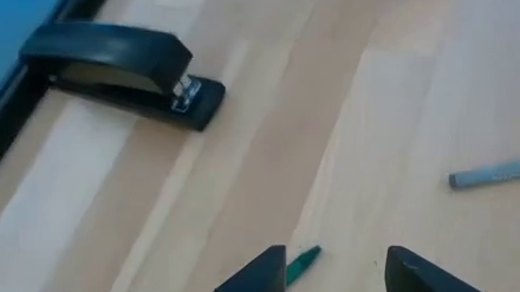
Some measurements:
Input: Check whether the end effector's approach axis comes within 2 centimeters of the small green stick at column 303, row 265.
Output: no
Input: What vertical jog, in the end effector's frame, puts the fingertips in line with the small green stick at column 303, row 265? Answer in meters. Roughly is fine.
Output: down: 0.05 meters
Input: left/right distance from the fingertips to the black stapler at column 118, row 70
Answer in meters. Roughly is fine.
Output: left: 0.12 meters
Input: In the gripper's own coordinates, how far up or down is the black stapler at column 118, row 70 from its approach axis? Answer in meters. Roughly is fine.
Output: up: 0.05 meters
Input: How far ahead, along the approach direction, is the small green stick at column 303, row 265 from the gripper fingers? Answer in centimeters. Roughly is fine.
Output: 8 centimeters
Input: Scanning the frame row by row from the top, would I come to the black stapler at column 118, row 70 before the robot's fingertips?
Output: yes
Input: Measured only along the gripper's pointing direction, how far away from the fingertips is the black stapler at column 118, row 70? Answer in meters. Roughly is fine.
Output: 0.14 meters
